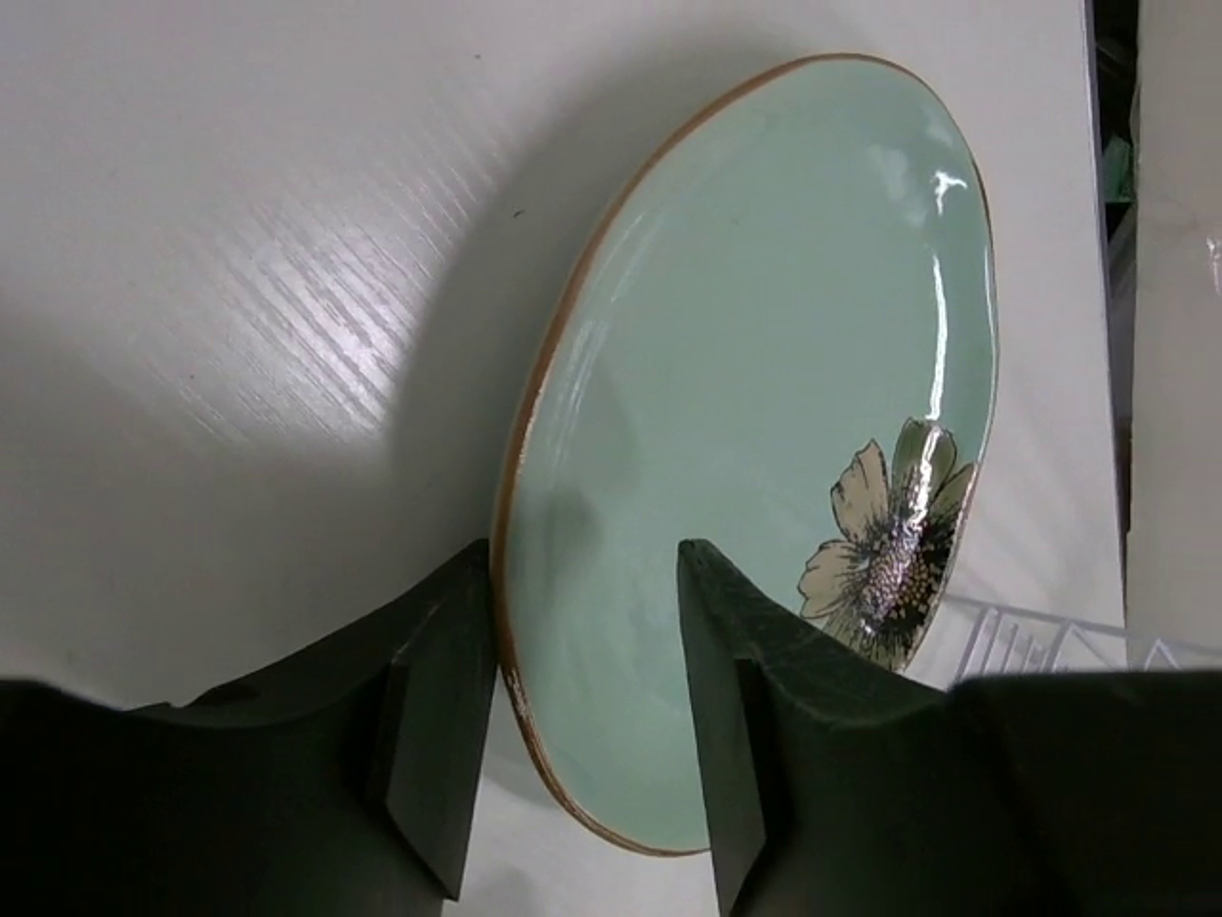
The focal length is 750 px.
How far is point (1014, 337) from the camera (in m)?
0.307
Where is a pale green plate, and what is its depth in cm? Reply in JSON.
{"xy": [766, 371], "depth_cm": 18.5}
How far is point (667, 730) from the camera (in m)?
0.181
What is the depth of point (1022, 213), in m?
0.285
